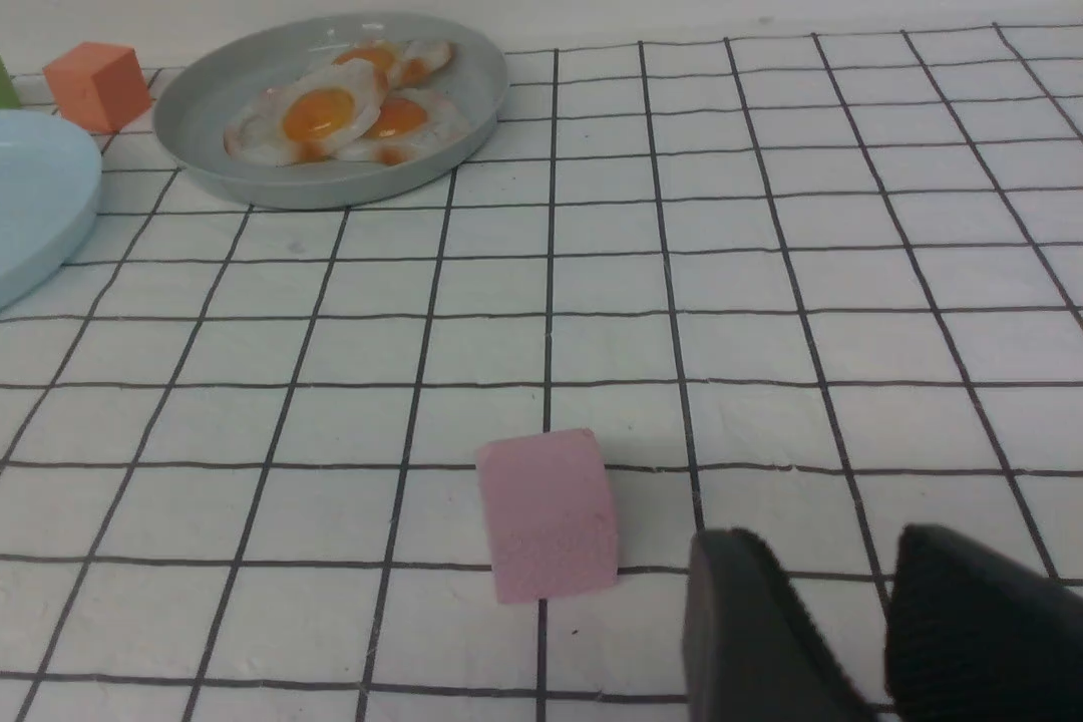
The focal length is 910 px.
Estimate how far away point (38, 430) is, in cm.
34.3
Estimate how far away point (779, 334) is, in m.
0.338
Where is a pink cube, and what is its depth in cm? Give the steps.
Location: (544, 479)
Edge pixels: (537, 435), (562, 596)
Size in pixels = sqrt((562 - 537)^2 + (596 - 435)^2) = 163 px
Actual size ≈ 4.7 cm
Depth = focal length * actual size / size in pixels = 910 * 4.7 / 163 = 26.2 cm
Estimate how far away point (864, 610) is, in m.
0.252
